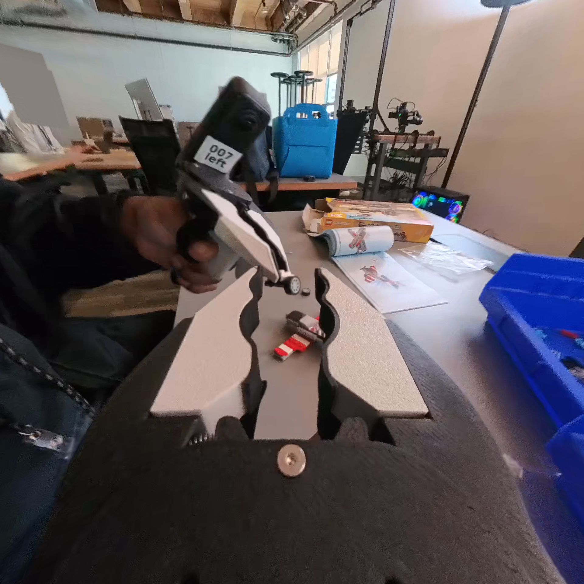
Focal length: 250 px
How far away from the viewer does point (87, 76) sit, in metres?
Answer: It's 4.652 metres away.
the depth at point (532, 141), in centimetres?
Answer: Approximately 218.0 centimetres.
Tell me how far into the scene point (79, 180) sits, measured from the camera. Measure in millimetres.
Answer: Estimated at 2392 millimetres.
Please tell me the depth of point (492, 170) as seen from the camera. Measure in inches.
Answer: Its depth is about 99.2 inches.
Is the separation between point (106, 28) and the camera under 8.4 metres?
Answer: Yes
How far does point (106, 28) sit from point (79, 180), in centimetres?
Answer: Best guess: 444.8 centimetres.
